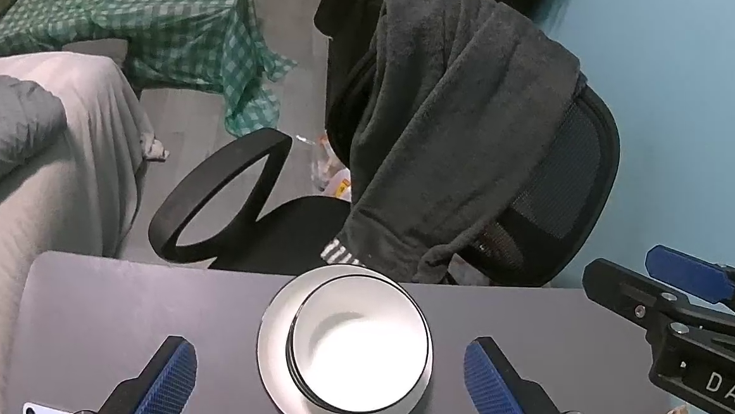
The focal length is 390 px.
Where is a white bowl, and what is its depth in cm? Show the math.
Position in the image: (363, 355)
Edge pixels: (328, 410), (389, 281)
Apparent span = sqrt((389 - 328)^2 + (410 - 281)^2) = 143 px
Real span ≈ 10.6 cm
Depth = focal length * real span / apparent span = 390 * 10.6 / 143 = 28.9 cm
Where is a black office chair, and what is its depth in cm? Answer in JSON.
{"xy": [532, 186], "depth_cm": 48.3}
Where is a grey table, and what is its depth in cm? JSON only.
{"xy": [140, 307], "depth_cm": 35.4}
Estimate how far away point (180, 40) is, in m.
1.157
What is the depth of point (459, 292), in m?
0.424
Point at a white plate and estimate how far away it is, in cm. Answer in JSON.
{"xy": [275, 377], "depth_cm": 30.7}
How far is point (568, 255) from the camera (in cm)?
44.6
